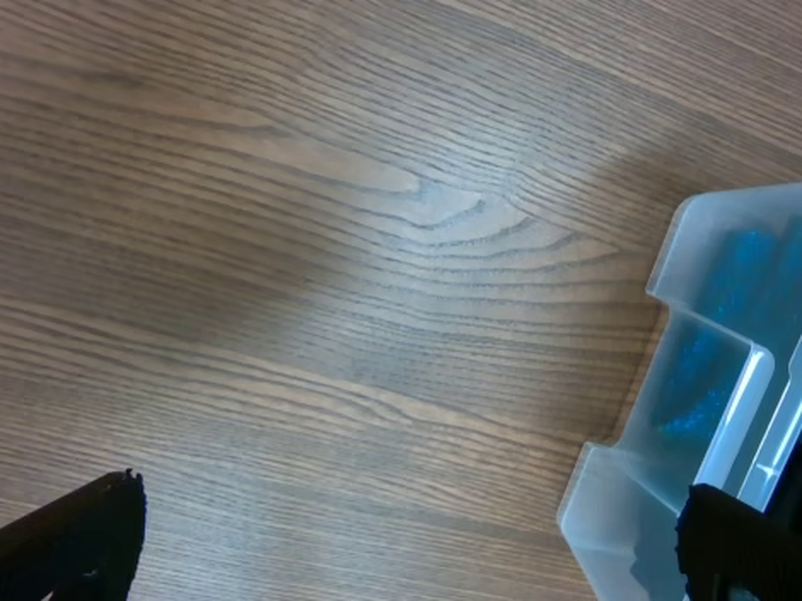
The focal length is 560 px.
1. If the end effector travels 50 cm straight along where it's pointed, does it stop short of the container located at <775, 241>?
No
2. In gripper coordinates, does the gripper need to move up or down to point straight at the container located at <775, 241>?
Down
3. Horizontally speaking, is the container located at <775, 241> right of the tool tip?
Yes
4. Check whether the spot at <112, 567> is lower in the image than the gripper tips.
Yes
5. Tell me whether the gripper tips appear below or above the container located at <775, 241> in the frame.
Below
